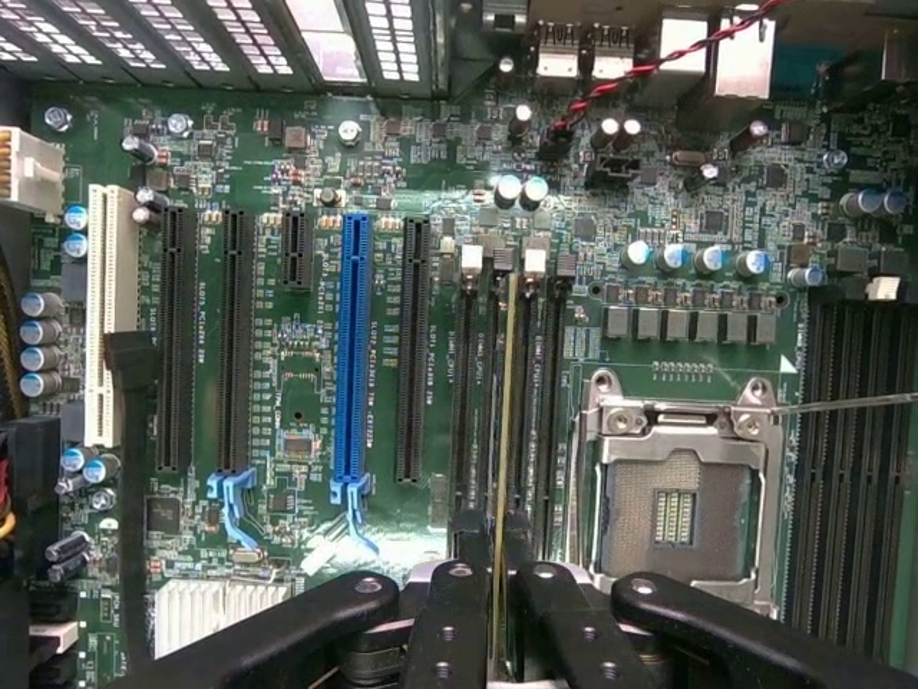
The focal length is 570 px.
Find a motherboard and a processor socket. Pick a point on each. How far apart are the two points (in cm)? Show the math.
Motherboard: at (419, 316), depth: about 19.3 cm
Processor socket: at (686, 494), depth: about 20.1 cm
Offset across the image: about 11.4 cm
Depth offset = 20.1 - 19.3 = 0.8 cm
Distance = sqrt(offset across the image^2 + depth offset^2) = sqrt(11.4^2 + 0.8^2) = 11.4 cm
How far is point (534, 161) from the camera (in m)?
0.198
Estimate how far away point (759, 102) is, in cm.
17.3
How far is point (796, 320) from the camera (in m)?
0.202
